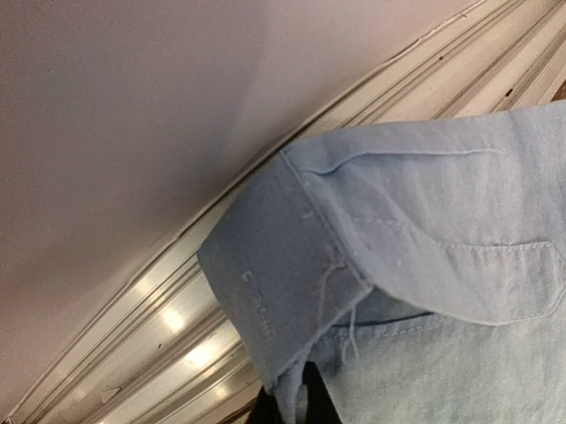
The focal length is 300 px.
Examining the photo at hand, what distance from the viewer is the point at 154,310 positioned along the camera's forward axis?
0.095 meters

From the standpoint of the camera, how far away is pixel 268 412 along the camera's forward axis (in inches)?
2.48
